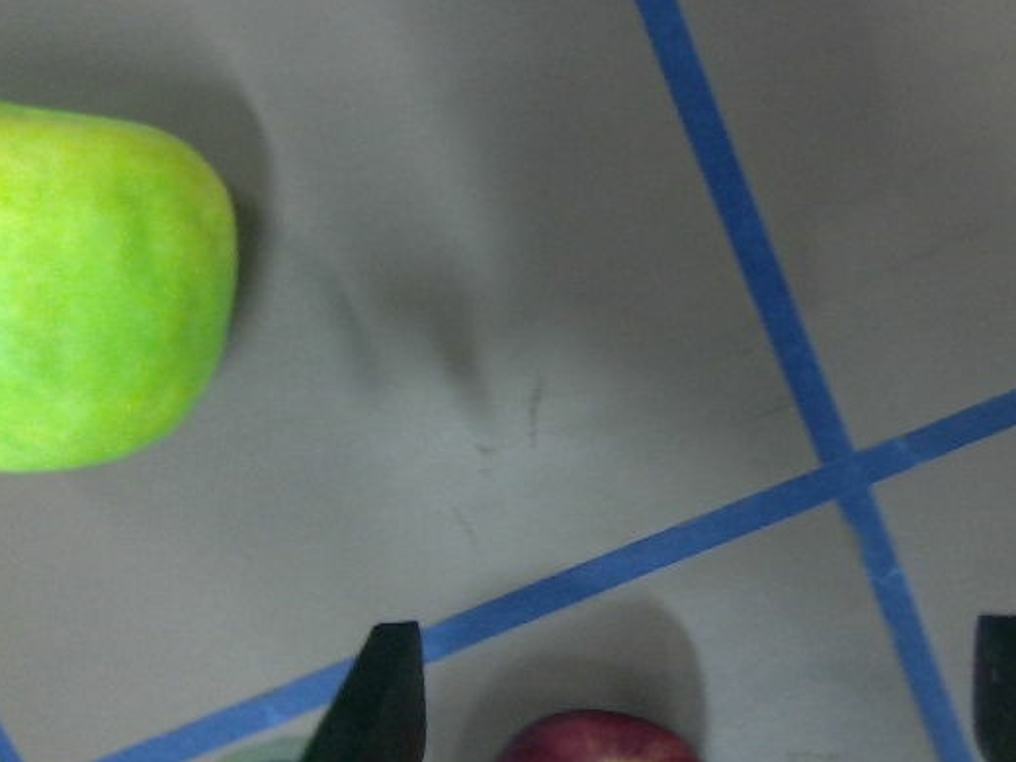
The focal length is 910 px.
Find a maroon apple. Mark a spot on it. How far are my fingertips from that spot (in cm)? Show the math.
Where the fingertips would meet: pixel (692, 639), depth ≈ 16.0 cm
Maroon apple: pixel (571, 745), depth ≈ 24.5 cm
Forward = object depth − fingertip depth = 24.5 − 16.0 = 8.5 cm
Right of the fingertips ≈ -2.6 cm
Down from the fingertips ≈ 5.9 cm
Total distance = √(forward² + right² + down²) = √(8.5² + (-2.6)² + 5.9²) = 10.7 cm
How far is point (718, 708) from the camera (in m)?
0.255
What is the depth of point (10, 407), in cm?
15.7
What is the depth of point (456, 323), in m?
0.232
